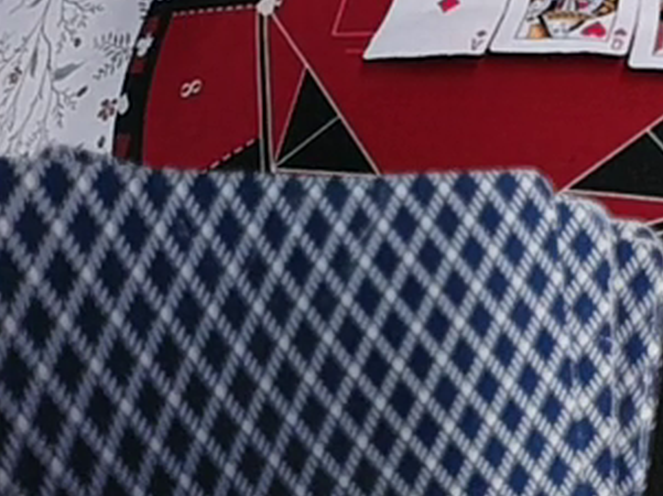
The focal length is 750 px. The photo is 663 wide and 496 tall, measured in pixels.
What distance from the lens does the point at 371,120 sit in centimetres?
34.9

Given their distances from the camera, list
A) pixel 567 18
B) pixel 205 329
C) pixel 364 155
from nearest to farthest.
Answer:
pixel 205 329 → pixel 567 18 → pixel 364 155

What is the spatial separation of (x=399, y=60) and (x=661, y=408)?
20.1 cm

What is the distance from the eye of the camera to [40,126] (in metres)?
0.489

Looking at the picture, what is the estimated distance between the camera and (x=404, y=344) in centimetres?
6.2

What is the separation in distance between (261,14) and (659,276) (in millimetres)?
376

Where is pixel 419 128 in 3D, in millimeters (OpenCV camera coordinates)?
(39, -54, 335)

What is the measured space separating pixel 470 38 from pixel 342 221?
11.62 inches

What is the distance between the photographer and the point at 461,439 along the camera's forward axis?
0.205 ft

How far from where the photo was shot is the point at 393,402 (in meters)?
0.061

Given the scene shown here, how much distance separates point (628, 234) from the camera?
70mm

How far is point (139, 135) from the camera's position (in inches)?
16.82

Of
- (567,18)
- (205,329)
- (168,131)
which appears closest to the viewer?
(205,329)

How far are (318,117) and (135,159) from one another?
12.1 centimetres

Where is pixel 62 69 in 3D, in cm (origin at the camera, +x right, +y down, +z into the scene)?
(-19.0, -12.4, 49.7)

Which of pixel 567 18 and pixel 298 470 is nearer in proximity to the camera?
pixel 298 470

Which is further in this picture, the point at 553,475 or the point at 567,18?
the point at 567,18

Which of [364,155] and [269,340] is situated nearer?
[269,340]

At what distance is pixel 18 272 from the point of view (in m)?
0.050

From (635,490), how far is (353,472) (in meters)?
0.030

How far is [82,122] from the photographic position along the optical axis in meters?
0.463

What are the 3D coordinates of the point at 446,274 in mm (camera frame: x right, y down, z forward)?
(10, 2, 64)
